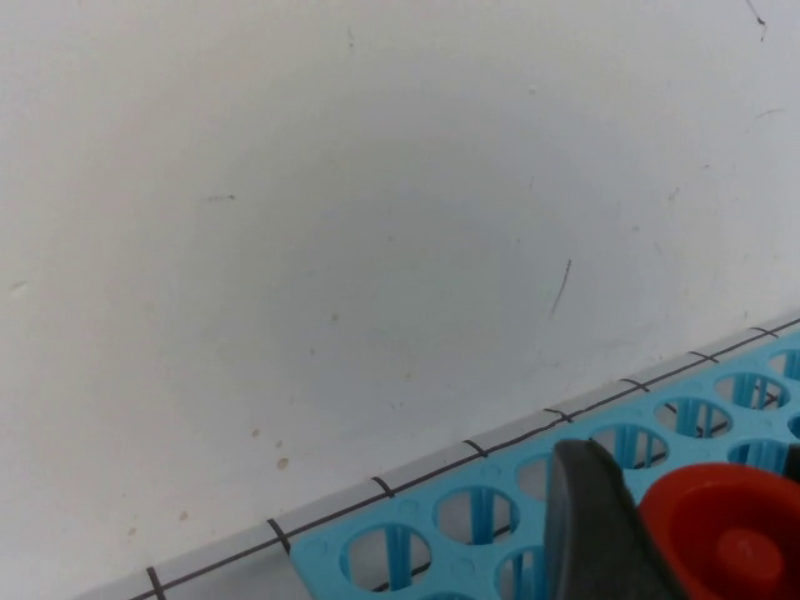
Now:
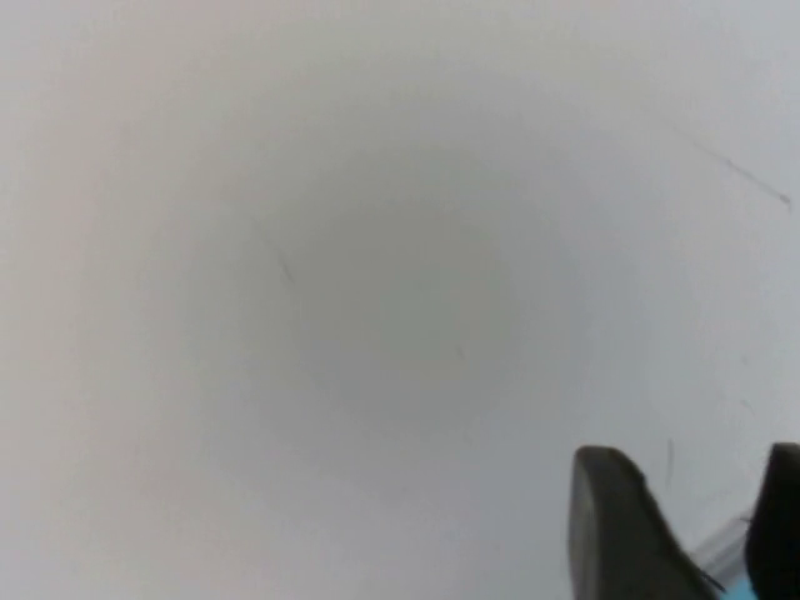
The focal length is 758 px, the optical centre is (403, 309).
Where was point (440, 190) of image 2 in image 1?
out of view
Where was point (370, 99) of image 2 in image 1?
out of view
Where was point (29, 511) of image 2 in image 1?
out of view
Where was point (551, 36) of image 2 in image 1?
out of view
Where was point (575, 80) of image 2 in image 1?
out of view
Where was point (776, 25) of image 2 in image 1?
out of view
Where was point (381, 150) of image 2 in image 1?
out of view
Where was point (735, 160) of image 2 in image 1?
out of view
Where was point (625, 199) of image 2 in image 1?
out of view
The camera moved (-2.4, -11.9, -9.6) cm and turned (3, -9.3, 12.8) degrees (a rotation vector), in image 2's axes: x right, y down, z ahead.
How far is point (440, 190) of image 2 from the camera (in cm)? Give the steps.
In image 1: out of view, so can't triangulate
Estimated depth ≈ 32.9 cm
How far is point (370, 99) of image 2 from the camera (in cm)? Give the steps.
In image 1: out of view, so can't triangulate
Estimated depth ≈ 30.5 cm
